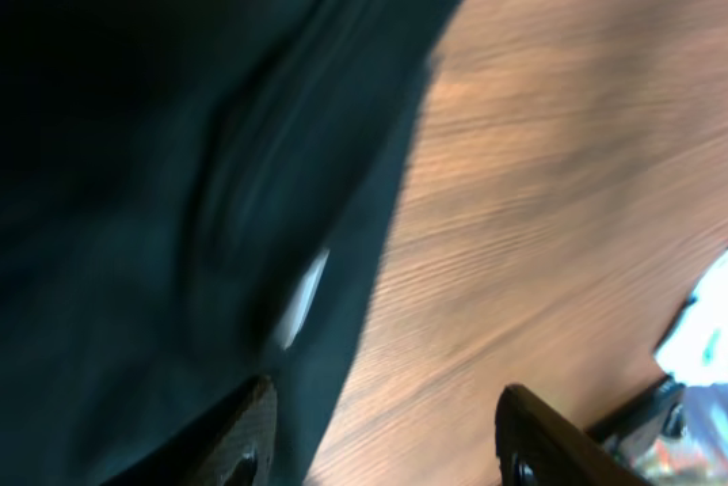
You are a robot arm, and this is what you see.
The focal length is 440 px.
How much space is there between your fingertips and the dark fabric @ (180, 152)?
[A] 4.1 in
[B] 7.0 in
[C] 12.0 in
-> [A] 4.1 in
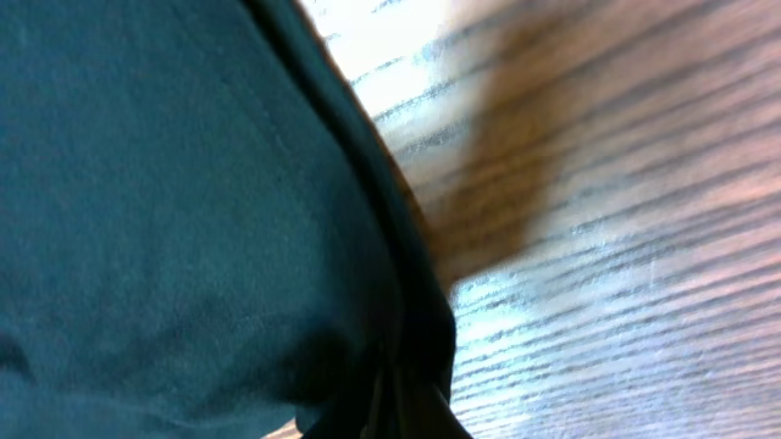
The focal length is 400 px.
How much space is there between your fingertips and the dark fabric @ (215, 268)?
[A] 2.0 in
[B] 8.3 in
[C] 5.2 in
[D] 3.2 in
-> [A] 2.0 in
